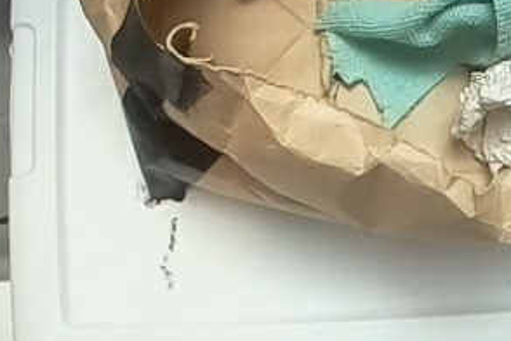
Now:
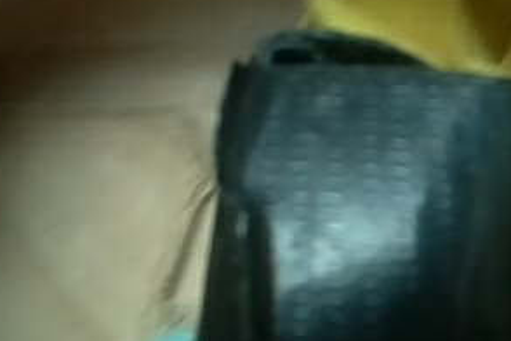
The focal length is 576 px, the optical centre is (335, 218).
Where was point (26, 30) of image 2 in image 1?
out of view
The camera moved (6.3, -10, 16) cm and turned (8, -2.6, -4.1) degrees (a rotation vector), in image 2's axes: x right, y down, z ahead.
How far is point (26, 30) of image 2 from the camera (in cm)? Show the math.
In image 1: out of view, so can't triangulate
Depth by eye ≈ 16.7 cm
